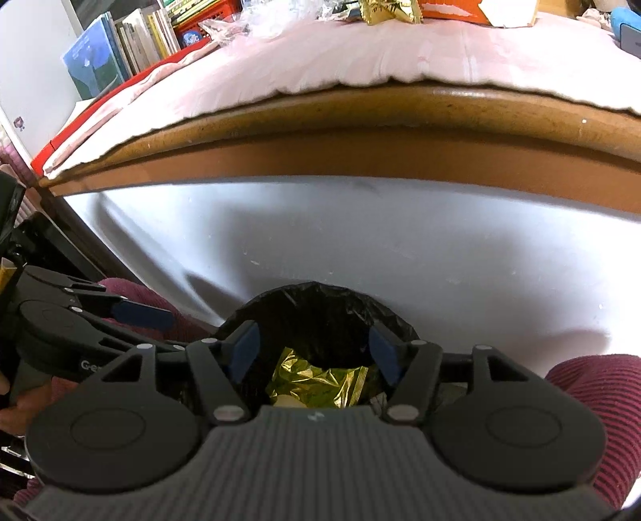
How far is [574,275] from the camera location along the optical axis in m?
0.194

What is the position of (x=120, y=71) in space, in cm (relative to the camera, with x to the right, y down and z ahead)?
(-46.4, -43.7, 48.5)

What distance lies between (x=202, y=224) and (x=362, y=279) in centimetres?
21.9

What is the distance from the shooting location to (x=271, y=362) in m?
0.432

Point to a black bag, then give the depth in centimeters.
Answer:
[320,294], 38.0 centimeters

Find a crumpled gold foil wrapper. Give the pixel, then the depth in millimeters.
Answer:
(320, 380), 404 millimeters

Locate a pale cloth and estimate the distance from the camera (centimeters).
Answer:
(360, 52), 15.2 centimeters

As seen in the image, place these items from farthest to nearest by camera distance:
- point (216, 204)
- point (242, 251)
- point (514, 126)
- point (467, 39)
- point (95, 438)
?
point (242, 251)
point (216, 204)
point (467, 39)
point (514, 126)
point (95, 438)

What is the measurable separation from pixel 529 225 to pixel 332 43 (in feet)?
0.698

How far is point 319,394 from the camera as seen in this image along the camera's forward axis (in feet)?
1.274

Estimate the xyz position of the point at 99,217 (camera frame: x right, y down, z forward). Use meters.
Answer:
(-0.505, -0.093, 0.556)

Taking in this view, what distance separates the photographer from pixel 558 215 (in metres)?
0.165

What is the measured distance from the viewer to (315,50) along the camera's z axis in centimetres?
18.9

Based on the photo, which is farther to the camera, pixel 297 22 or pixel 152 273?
pixel 152 273

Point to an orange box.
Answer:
(452, 8)

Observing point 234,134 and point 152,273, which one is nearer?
point 234,134

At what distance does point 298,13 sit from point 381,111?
0.301m

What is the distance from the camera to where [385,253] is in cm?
28.1

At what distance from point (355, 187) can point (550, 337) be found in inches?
11.63

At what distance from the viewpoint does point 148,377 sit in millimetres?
64

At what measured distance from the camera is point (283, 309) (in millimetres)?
401
